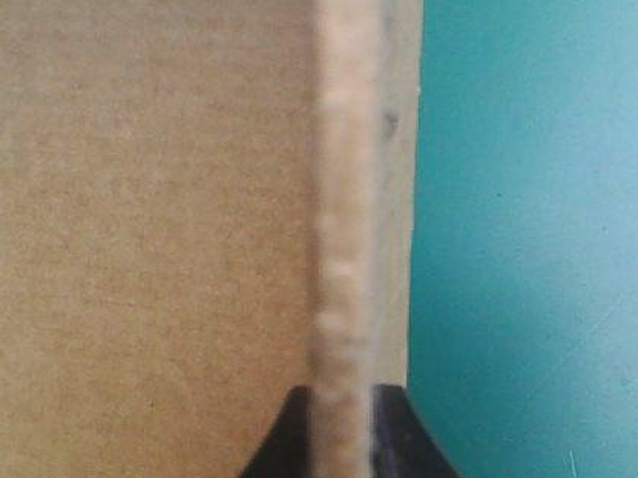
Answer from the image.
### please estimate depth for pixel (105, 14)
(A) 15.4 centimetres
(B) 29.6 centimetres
A

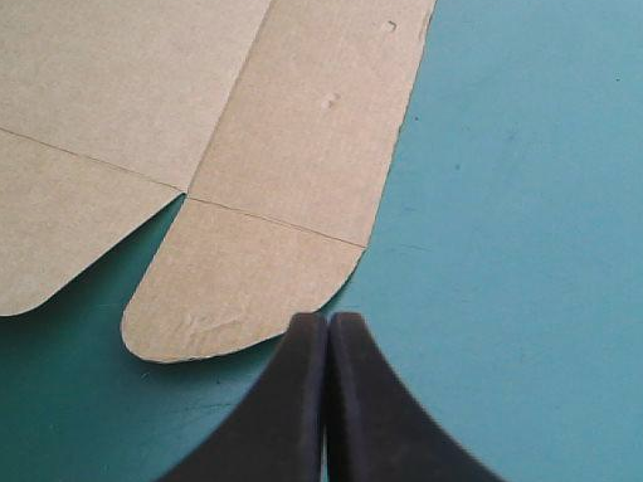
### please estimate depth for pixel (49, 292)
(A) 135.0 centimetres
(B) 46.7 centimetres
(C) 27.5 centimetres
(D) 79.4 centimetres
C

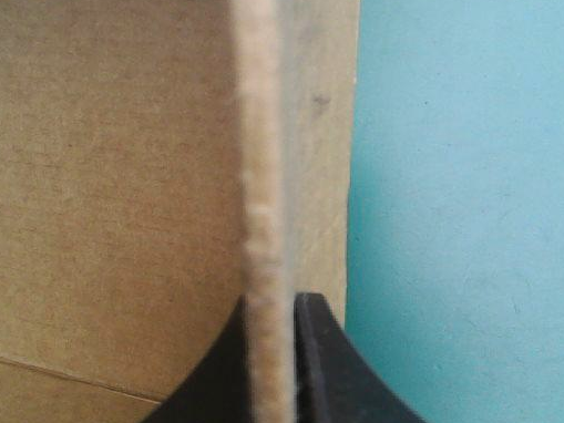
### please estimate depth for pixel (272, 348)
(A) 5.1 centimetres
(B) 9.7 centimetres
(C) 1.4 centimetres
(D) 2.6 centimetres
B

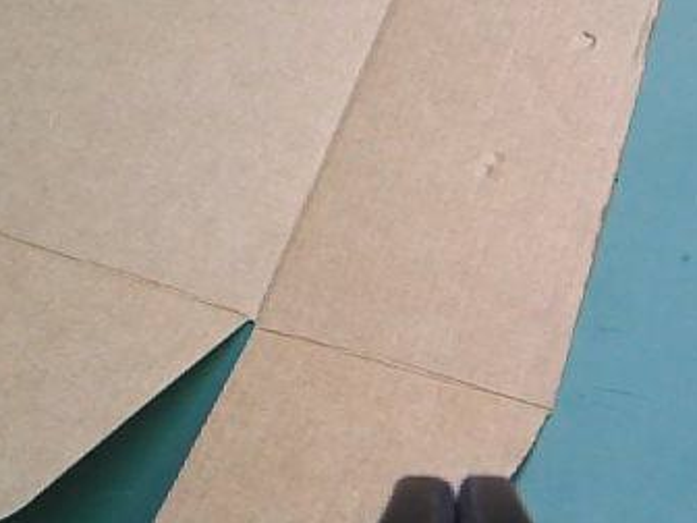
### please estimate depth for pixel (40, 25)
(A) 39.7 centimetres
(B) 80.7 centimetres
A

